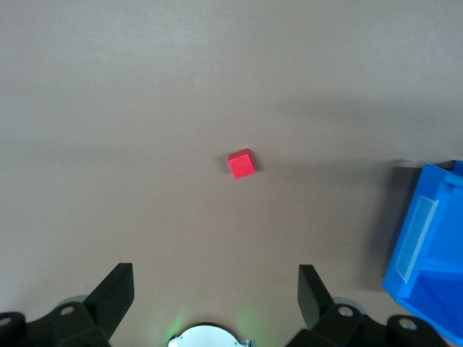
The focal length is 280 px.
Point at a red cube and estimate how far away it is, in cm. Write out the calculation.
Position in the image: (240, 162)
Edge pixels: (237, 152), (245, 175)
Apparent size = √((245 − 237)² + (175 − 152)²) = 24 px
Real size ≈ 4.0 cm
Depth = focal length × real size / apparent size = 280 × 4.0 / 24 = 46.7 cm
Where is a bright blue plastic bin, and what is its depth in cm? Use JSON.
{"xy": [423, 280], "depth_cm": 51.4}
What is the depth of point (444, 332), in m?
0.425
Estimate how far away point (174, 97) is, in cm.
45.1
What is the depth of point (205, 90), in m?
0.443
